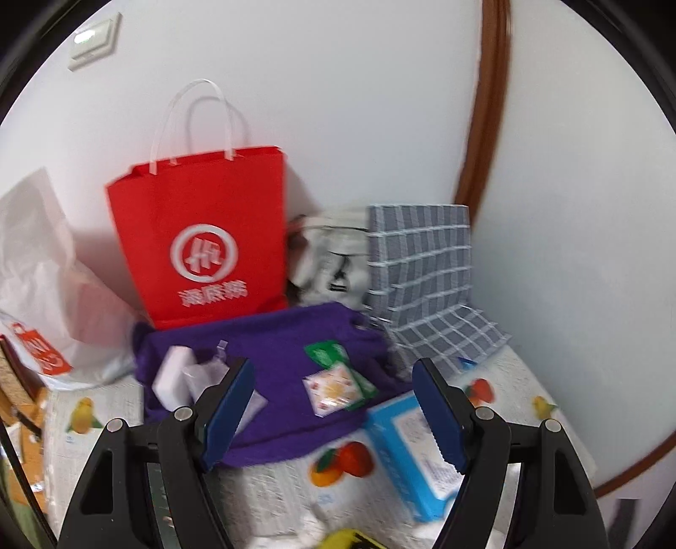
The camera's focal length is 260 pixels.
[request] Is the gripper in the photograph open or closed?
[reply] Open.
[request] What depth would a depth sensor at the camera report for the fuzzy purple towel located at (271, 351)? Roughly is fine. Reply in plain English.
[reply] Along the camera's viewing axis, the fuzzy purple towel located at (271, 351) is 15 inches out.
[request] Give an estimate of the distance between the point at (519, 315) and the fuzzy purple towel located at (271, 351). Roughly is fine. Reply in plain English.
[reply] The direct distance between the point at (519, 315) and the fuzzy purple towel located at (271, 351) works out to 23 inches.
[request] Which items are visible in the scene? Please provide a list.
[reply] Red shopping bag, white plastic bag, purple cloth, checked cloth, blue-and-white box, fruit-patterned table covering, wall switch, gripper fingers.
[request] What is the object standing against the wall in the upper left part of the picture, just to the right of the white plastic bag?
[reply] It is a red shopping bag with white handles and a white circular logo.
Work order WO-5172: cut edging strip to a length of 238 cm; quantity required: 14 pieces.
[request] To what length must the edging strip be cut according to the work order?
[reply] The edging strip must be cut to a length of 238 cm.
